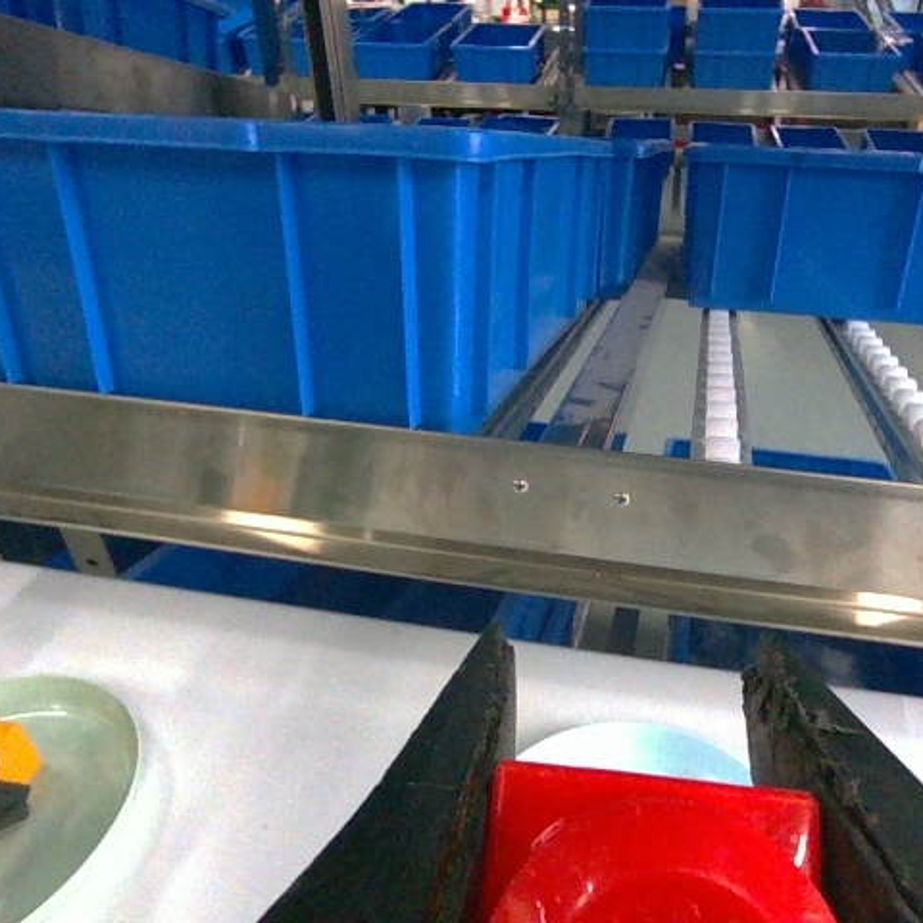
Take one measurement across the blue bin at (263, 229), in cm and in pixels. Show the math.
Real size: about 15.7 cm
Endpoints: (253, 407), (270, 123)
Apparent size = sqrt((270 - 253)^2 + (407 - 123)^2) = 285 px
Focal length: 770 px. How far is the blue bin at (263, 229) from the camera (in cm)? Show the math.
Distance from the camera = focal length * real size / apparent size = 770 * 15.7 / 285 = 42.4 cm
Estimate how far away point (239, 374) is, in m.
0.442
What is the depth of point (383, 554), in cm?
47.0
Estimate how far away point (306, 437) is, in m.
0.442
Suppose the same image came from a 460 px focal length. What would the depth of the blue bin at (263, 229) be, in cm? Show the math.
Distance from the camera = focal length * real size / apparent size = 460 * 15.7 / 285 = 25.3 cm
